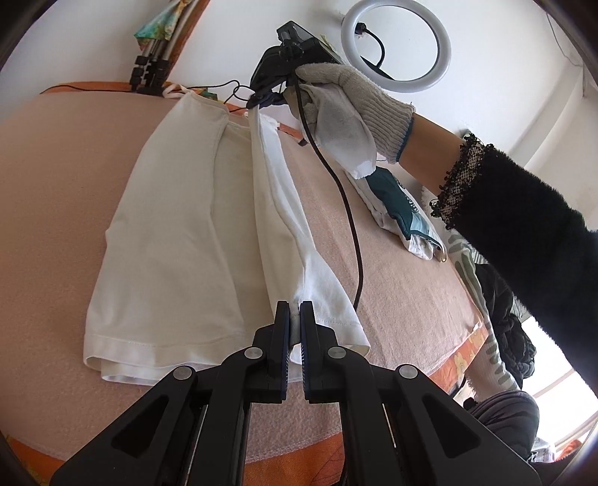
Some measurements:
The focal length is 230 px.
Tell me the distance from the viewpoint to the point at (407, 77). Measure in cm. about 46.0cm
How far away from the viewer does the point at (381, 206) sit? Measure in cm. about 38.3cm
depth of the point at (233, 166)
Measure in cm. about 26.0cm
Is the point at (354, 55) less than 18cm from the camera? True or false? false
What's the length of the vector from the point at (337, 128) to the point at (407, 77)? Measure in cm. about 55.4cm
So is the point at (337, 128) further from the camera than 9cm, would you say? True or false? true
